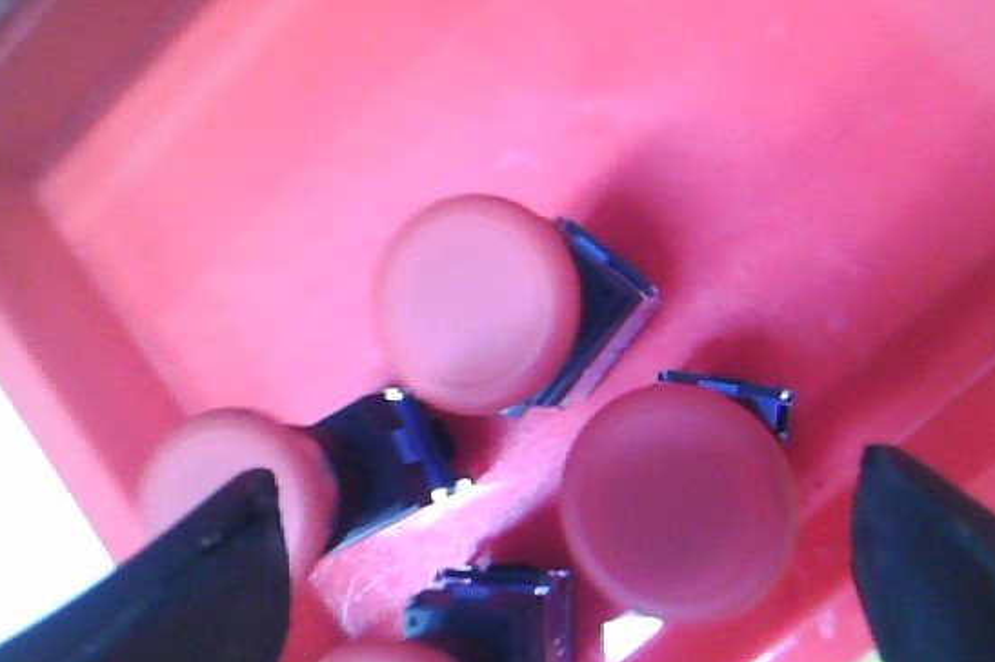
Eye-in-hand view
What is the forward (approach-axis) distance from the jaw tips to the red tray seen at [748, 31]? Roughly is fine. It's 14 centimetres.
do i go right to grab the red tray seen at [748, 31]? yep
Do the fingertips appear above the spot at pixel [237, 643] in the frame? Yep.
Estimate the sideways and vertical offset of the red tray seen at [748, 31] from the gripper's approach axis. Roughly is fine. It's 4 centimetres right and 5 centimetres up.
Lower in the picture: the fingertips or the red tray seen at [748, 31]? The fingertips are lower in the picture.
